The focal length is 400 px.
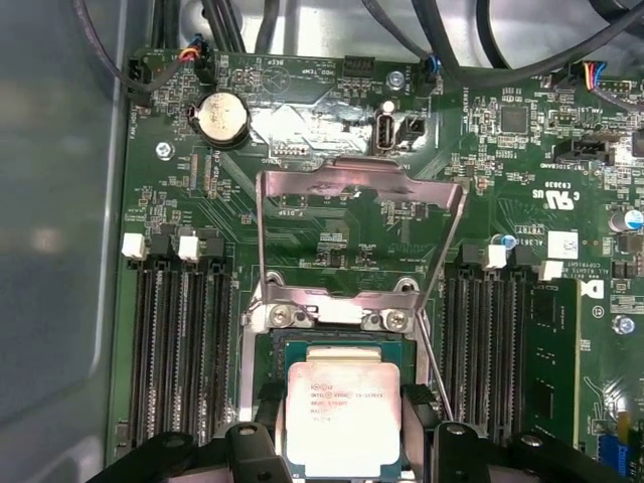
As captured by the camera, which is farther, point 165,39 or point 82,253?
point 165,39

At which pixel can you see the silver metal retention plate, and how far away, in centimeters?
(352, 187), 16.8 centimeters

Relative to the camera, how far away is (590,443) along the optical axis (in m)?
0.17

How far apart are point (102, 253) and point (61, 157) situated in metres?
0.04

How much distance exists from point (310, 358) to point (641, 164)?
0.541ft

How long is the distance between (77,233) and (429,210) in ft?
0.44

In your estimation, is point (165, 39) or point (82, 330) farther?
point (165, 39)

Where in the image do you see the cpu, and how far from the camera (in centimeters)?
(344,418), 14.7 centimeters

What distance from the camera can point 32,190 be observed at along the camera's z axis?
4.50 inches

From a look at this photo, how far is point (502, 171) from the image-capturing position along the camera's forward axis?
0.556 ft

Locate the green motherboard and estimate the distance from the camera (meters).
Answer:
(332, 247), 0.166 meters

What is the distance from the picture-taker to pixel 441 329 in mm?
164

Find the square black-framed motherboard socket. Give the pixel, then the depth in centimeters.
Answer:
[342,335], 15.9 centimeters

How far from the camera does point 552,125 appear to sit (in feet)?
0.56

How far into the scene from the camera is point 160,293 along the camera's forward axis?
0.16 metres

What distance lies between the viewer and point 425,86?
6.34 inches

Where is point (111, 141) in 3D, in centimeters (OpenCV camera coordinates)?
(-8.4, -4.2, 15.8)

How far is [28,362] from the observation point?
11.7 cm

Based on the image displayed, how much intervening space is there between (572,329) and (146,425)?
0.538 ft

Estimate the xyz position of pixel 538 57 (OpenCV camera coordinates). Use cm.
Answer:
(10.3, -8.9, 18.6)
